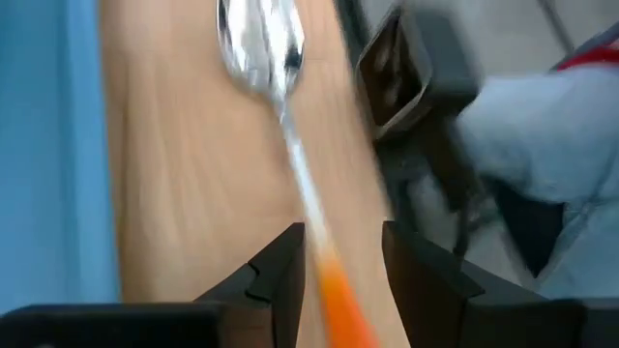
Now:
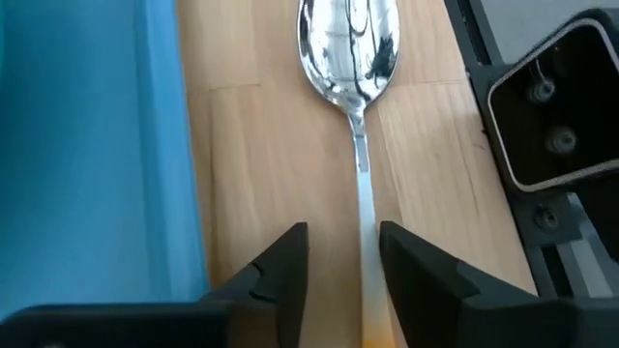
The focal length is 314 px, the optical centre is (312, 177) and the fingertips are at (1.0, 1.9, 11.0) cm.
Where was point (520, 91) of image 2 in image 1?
[371, 64]
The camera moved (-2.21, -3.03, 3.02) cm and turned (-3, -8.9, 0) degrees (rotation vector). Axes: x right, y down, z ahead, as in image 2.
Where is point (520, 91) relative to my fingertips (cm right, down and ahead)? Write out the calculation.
Same point in image 1: (371, 64)
Lens distortion: small
Without the rotation = (371, 64) rotated by (3, 8.9, 0) degrees = (425, 40)
Parallax in x = 425 - 520 = -95 px
Pixels from centre = 425 - 312 = 113 px
Depth = (focal length × move right - pixels from centre × move ahead) / parallax = (314 × (-2.21) - 113 × 3.02) / (-95) = (-693.94 - 341.26) / (-95) = -1035.2 / (-95) = 10.9 cm
Right of the camera = (x - centre x) × depth / focal length = (520 - 312) × 10.9 / 314 = 7.2 cm
Down from the camera = (y - centre y) × depth / focal length = (91 - 177) × 10.9 / 314 = -3.0 cm
From the fingertips = (right, down, depth) - fingertips = (7.2, -3.0, 10.9) - (1.0, 1.9, 11.0) = (6.2, -4.9, -0.1) cm
Between the fingers? no
